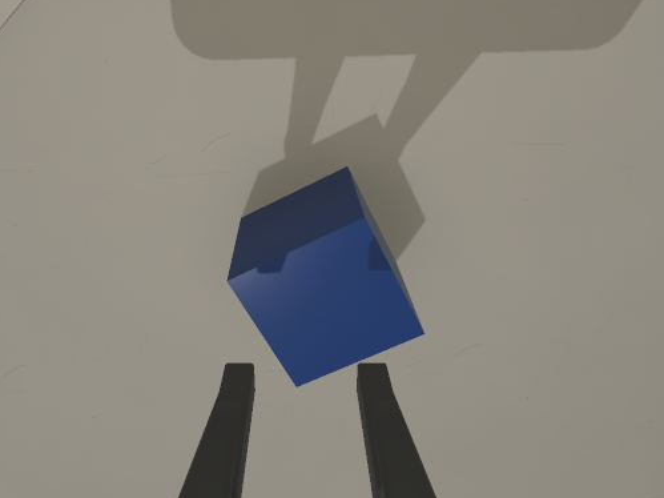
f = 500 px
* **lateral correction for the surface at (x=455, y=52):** 0.06 m right.
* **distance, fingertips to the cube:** 0.04 m.
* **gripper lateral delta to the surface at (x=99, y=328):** 0.09 m left.
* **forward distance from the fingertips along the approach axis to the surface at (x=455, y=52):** 0.08 m.
